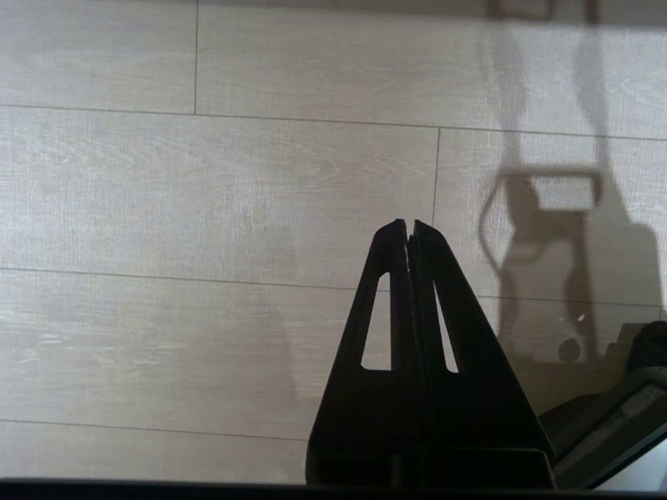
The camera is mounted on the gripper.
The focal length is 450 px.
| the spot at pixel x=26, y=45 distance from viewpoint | 0.56 m. |
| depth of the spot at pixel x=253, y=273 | 0.56 m. |
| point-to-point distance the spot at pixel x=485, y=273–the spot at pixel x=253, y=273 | 0.28 m. |
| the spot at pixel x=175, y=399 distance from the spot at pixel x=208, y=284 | 0.16 m. |
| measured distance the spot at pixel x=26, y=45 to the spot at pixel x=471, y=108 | 0.53 m. |
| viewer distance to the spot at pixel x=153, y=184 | 0.56 m. |
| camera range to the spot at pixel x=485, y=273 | 0.53 m. |
